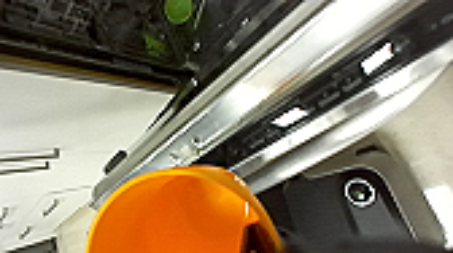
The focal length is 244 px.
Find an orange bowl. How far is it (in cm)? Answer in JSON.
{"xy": [179, 219], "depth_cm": 16.3}
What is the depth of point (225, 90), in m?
0.254
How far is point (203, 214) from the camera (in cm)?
16.8
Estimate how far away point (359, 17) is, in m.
0.194
